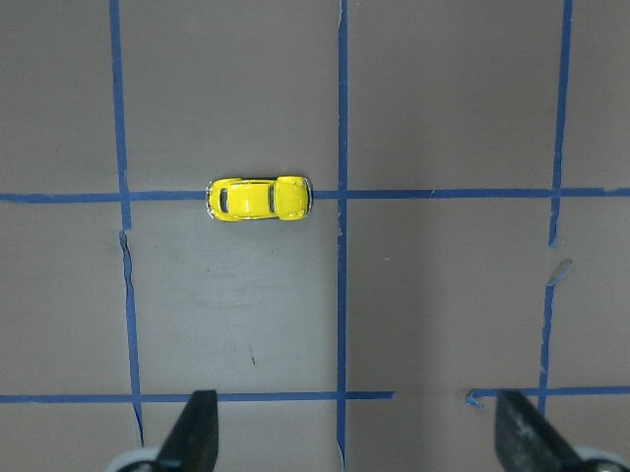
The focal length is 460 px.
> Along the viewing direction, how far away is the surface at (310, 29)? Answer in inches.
19.2 in
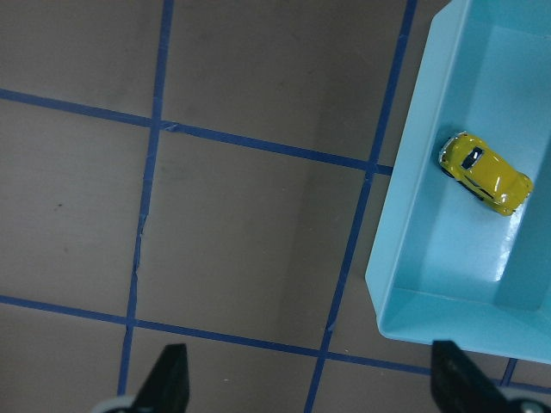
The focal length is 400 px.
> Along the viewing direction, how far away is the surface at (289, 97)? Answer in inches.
16.6 in
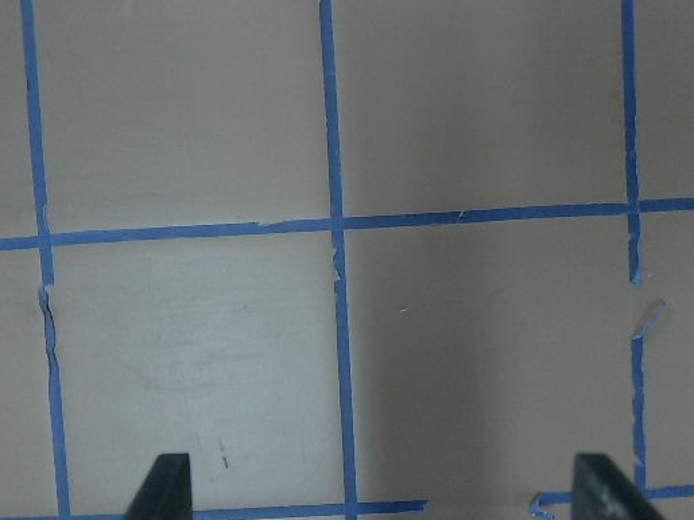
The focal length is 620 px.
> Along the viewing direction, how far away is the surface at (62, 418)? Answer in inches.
20.4 in
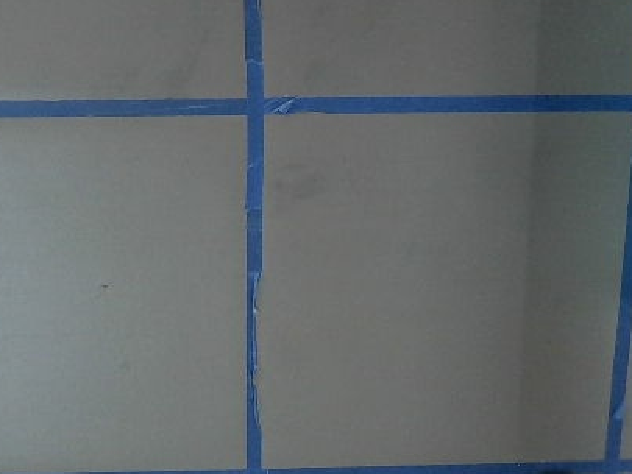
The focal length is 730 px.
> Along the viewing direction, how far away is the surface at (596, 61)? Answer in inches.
17.7 in
